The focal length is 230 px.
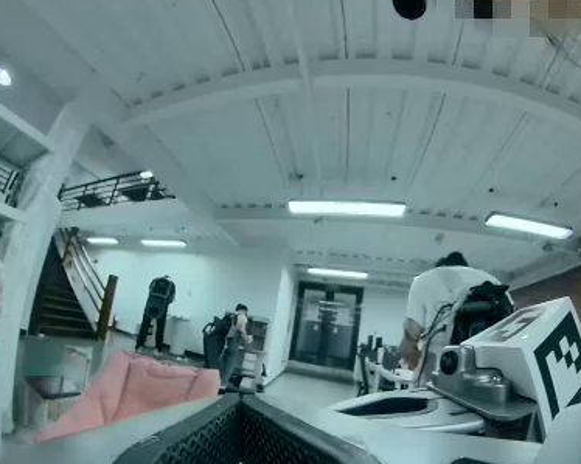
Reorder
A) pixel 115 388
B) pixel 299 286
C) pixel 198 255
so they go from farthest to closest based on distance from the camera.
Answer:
pixel 299 286 > pixel 198 255 > pixel 115 388

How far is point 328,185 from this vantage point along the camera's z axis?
2.933 m

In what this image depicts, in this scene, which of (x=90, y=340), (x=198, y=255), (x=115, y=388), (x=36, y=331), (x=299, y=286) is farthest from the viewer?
(x=299, y=286)

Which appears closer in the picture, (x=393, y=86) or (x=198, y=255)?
(x=393, y=86)

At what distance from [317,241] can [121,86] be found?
382.4cm

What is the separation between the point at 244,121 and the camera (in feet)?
7.057

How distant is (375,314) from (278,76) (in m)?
4.830

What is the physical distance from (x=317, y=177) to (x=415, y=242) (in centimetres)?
237.0

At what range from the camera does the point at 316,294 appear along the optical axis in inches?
207.94

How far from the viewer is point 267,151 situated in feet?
8.216

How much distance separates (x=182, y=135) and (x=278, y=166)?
1113mm

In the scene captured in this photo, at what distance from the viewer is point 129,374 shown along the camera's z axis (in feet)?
2.909

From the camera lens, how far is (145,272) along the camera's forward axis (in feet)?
14.651

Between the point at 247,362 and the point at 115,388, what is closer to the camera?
the point at 115,388

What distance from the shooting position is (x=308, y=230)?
13.731ft

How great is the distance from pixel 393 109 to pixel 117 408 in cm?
276.3

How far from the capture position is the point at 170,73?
5.338ft

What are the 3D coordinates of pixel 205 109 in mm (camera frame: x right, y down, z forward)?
(-721, -1158, 2001)

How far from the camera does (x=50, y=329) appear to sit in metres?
2.198

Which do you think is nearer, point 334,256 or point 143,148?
point 143,148

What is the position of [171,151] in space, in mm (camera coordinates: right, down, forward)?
(-1337, -1001, 2509)

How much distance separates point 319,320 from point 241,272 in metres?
2.106

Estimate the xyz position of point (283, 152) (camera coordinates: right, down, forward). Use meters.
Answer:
(-0.058, -0.840, 2.509)
